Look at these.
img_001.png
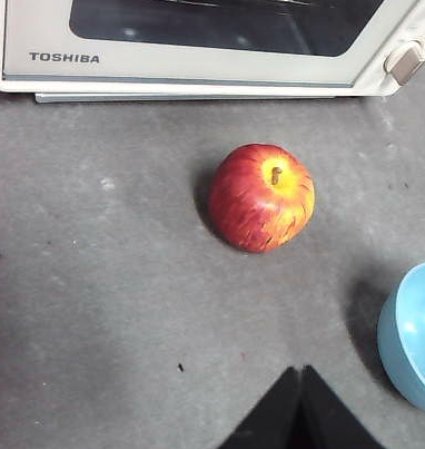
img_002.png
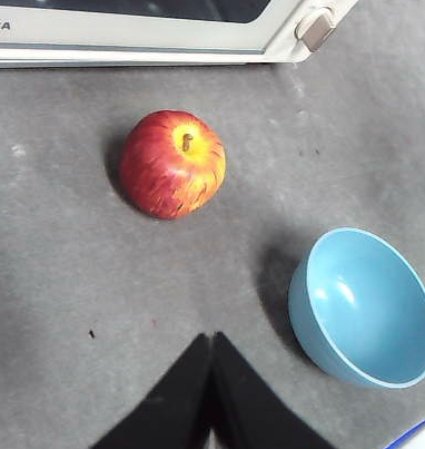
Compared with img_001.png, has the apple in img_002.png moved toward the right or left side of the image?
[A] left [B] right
A
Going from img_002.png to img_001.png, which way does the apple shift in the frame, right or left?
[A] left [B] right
B
